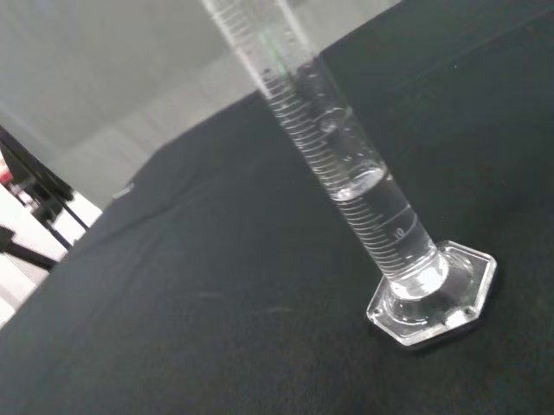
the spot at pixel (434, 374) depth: 214mm.
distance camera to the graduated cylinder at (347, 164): 211mm.
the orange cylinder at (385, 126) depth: Not visible.
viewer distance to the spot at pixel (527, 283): 223mm.
